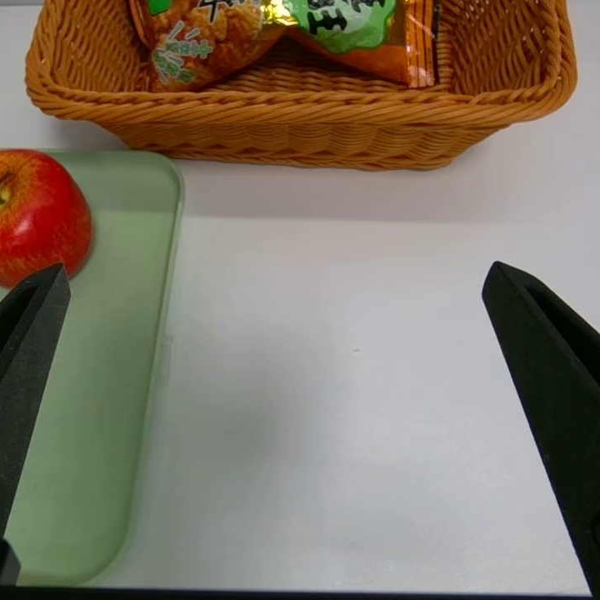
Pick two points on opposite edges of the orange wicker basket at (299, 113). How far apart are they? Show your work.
Physical size ≈ 28.5 cm
Edge pixels: (27, 85), (575, 85)
Apparent size = 575 − 27 = 548 px
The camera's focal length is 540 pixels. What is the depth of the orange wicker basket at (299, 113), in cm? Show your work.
Distance = focal length × physical size / apparent size = 540 × 28.5 / 548 = 28.1 cm
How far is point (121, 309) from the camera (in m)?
0.330
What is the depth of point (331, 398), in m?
0.298
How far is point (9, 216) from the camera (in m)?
0.281
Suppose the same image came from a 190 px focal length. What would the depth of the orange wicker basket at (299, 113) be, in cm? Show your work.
Distance = focal length × physical size / apparent size = 190 × 28.5 / 548 = 9.9 cm
